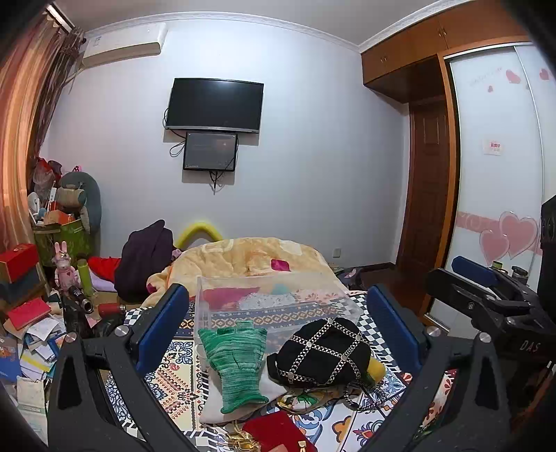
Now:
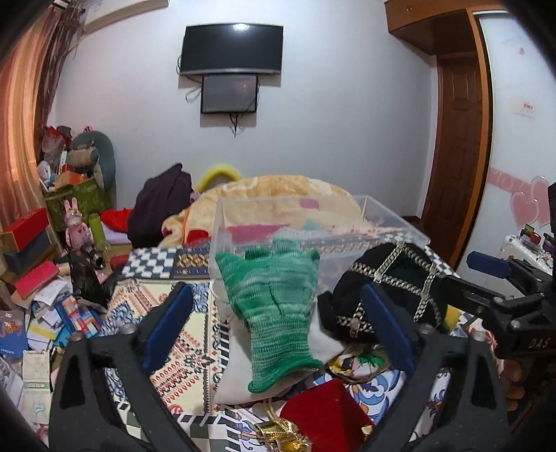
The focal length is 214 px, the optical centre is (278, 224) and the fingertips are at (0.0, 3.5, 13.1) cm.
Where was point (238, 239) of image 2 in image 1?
[215, 303]
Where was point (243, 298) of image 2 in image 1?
[216, 358]
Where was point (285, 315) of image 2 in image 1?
[242, 369]
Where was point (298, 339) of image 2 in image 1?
[251, 383]
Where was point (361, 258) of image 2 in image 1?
[298, 332]
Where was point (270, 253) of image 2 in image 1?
[233, 330]
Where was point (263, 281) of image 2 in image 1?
[228, 349]
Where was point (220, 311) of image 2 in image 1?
[202, 364]
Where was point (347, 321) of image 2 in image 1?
[286, 373]
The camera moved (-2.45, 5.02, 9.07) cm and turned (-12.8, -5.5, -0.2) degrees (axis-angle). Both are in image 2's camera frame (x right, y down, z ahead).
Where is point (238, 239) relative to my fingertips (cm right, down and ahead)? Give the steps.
Same point in image 1: (215, 303)
Lens distortion: too large to triangulate
Depth ≈ 33.8 cm
Right of the camera = (x - centre x) × depth / focal length = (238 - 278) × 33.8 / 214 = -6.3 cm
Down from the camera = (y - centre y) × depth / focal length = (239 - 224) × 33.8 / 214 = 2.4 cm
Offset = (right, down, depth) - fingertips = (-6.3, 2.4, 33.8) - (0.0, 3.5, 13.1) = (-6.3, -1.1, 20.7) cm
Would the fingertips close on that exact spot? no
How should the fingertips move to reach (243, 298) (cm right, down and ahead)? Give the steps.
Same point in image 1: (216, 358)
Lens distortion: too large to triangulate
Depth ≈ 13.9 cm
Right of the camera ≈ -2.4 cm
Down from the camera ≈ 5.0 cm
Offset = (right, down, depth) - fingertips = (-2.4, 5.0, 13.9) - (0.0, 3.5, 13.1) = (-2.4, 1.5, 0.8) cm
Would the fingertips close on that exact spot? maybe
